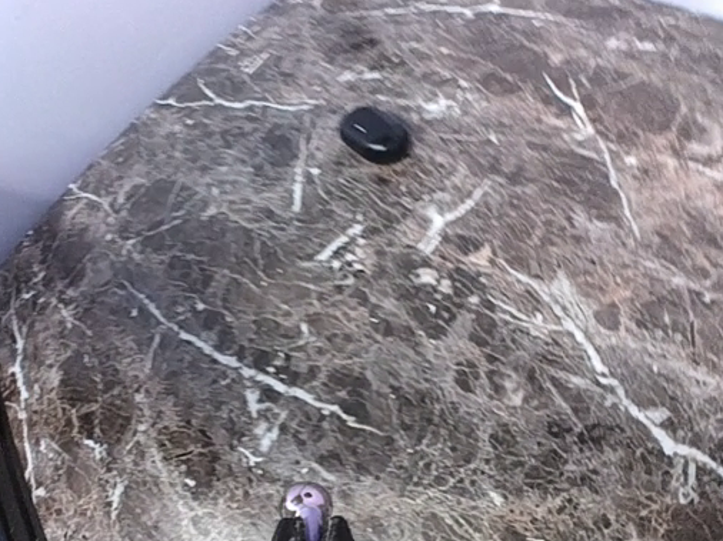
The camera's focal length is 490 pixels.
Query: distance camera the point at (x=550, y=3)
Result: Somewhere near 41.4 cm.
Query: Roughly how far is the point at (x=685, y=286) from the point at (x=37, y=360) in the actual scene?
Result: 51.7 cm
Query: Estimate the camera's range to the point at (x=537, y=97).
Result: 34.8 cm, roughly.
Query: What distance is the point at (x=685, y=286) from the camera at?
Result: Looks like 23.4 cm.
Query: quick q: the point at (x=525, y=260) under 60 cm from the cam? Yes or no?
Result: Yes.
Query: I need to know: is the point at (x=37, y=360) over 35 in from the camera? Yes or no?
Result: No.
